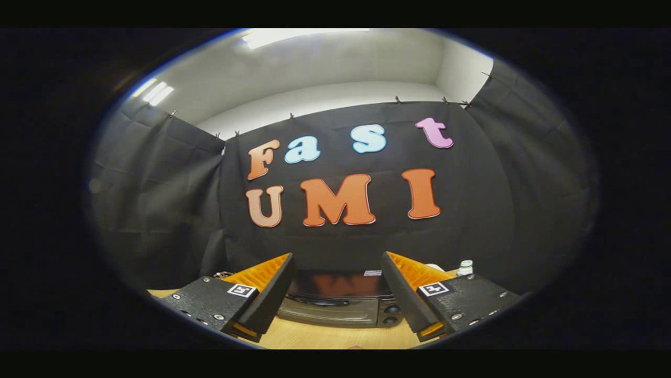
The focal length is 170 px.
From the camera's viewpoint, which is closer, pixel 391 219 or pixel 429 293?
pixel 429 293

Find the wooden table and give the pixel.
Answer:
[325,336]

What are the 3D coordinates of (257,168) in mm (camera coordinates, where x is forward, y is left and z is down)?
(1079, 574, -219)

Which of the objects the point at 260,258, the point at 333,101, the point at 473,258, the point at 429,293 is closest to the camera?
the point at 429,293

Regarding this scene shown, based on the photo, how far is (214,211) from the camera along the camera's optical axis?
105.5cm

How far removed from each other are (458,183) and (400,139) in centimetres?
43.6

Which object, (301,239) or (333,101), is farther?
(333,101)

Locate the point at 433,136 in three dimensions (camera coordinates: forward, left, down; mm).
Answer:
(849, -551, -403)

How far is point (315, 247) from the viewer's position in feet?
2.941

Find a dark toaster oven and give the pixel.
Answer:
(335, 302)

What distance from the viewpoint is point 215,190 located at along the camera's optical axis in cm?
109.4

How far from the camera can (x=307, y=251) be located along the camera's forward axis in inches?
35.62

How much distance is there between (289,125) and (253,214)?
741mm

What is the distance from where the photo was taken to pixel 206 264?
86.3 cm

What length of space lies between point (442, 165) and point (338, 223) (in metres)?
0.675

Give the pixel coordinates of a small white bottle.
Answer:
(465, 268)

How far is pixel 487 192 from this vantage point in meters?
0.717

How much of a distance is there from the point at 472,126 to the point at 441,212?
2.351 feet

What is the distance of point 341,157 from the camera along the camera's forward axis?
37.22 inches

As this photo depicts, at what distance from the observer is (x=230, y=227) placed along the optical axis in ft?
3.464
